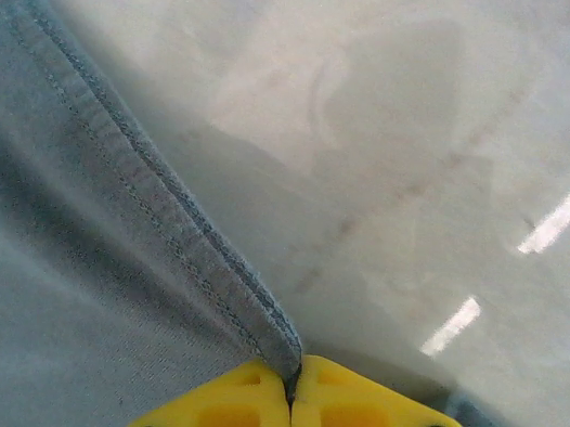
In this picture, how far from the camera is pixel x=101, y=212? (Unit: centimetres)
12.6 centimetres

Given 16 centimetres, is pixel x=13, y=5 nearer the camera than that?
yep

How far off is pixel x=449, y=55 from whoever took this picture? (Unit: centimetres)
10.1 centimetres

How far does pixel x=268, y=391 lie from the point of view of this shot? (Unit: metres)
0.074 metres

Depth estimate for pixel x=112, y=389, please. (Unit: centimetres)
14.8 centimetres

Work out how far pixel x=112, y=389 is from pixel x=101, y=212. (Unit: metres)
0.066 metres

